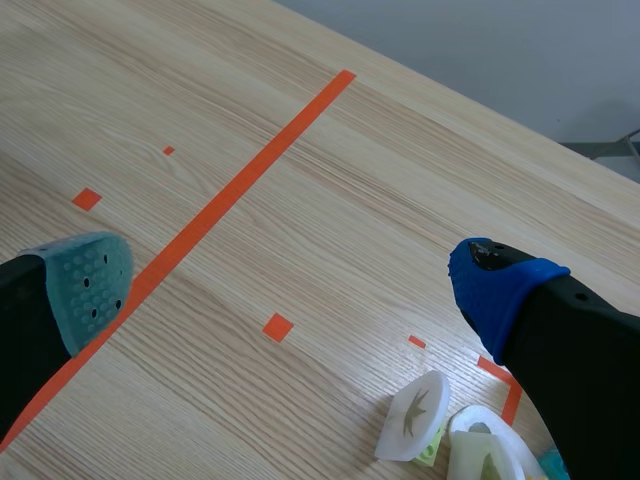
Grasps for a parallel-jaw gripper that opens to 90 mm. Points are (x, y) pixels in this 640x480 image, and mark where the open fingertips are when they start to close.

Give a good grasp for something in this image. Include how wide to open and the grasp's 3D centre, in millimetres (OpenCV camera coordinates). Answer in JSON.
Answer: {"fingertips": [[398, 470], [437, 362]], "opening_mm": 74, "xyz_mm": [60, 113, 252]}

